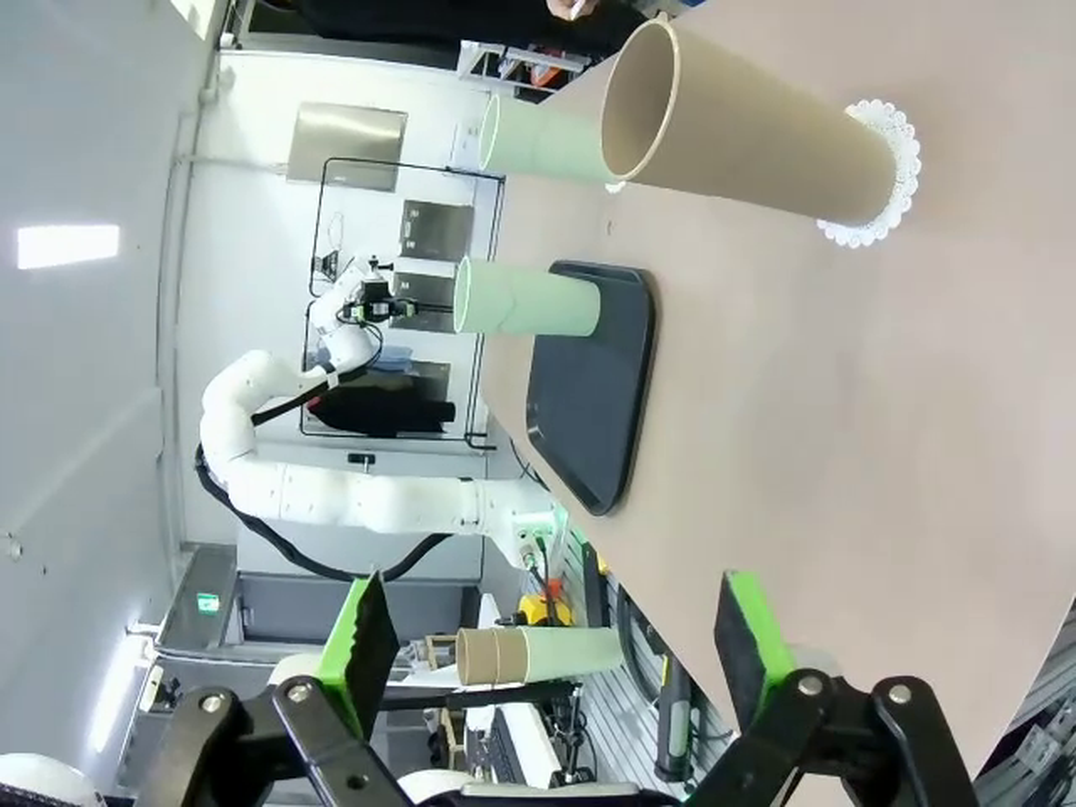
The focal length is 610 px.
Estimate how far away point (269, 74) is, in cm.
386.6
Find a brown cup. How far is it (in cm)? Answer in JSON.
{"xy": [696, 121], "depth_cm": 24.1}
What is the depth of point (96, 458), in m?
2.763
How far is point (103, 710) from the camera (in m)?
2.544
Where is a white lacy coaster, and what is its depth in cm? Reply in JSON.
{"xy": [880, 116], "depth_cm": 30.0}
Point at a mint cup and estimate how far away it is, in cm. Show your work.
Position in the image: (501, 298)
Endpoints: (454, 294), (598, 303)
Apparent span = √((598 − 454)² + (303 − 294)²) = 144 px
Real span ≈ 16.7 cm
Distance from the camera = focal length × real span / apparent span = 610 × 16.7 / 144 = 70.7 cm
